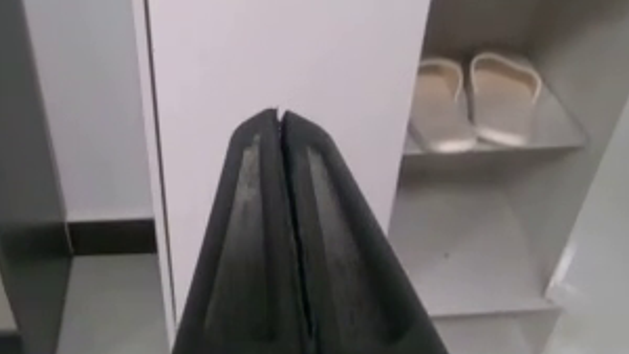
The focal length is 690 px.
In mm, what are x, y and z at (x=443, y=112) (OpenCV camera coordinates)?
(145, -76, 842)

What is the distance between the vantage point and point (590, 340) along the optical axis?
107.1cm

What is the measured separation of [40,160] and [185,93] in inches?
14.34

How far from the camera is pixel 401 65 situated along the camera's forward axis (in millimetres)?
660

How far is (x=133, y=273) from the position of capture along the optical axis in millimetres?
1086

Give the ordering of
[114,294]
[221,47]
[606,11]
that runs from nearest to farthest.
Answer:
[221,47] → [606,11] → [114,294]

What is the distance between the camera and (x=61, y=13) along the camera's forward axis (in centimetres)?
84.4

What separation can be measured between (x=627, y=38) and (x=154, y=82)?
1.552ft

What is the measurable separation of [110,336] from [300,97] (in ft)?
1.765

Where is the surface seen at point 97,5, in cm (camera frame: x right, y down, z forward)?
(-27.1, -21.4, 84.4)

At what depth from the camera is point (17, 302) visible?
0.791 meters

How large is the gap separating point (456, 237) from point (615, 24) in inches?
13.94

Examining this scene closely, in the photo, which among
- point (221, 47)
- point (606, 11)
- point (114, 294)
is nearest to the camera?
point (221, 47)

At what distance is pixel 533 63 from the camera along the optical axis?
947 millimetres

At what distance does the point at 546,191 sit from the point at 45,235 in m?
0.658

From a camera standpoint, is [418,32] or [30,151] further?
[30,151]

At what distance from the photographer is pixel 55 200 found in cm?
98.0

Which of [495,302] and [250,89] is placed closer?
[250,89]

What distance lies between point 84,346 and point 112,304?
0.076m

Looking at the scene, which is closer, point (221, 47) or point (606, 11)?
point (221, 47)

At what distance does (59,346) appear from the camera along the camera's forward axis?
38.62 inches

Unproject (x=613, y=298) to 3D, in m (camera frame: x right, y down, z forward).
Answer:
(0.341, 0.141, 0.869)

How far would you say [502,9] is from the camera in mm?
941
